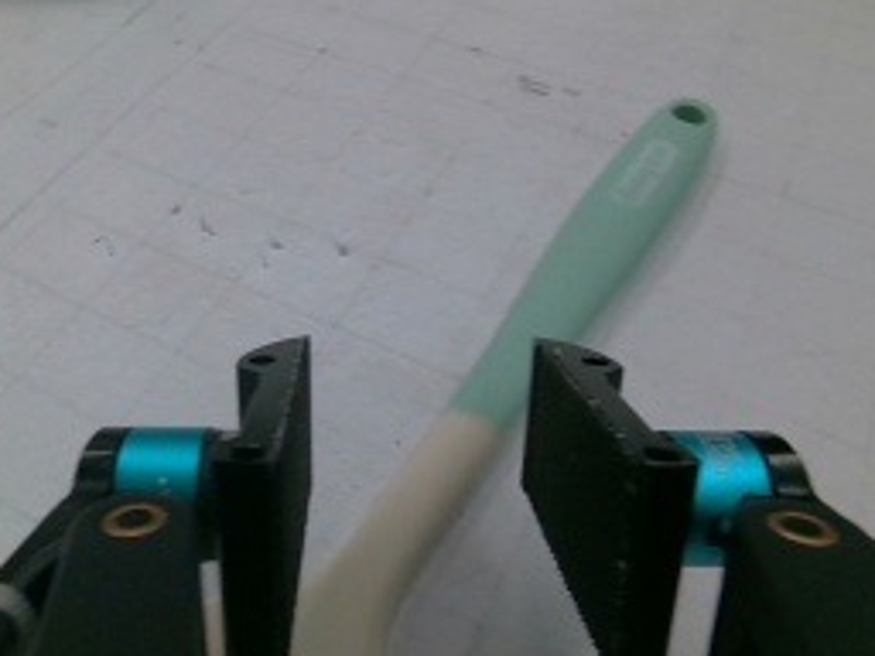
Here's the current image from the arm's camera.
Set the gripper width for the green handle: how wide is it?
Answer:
My estimate is 16 mm.
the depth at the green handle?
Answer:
Roughly 158 mm from the viewpoint.
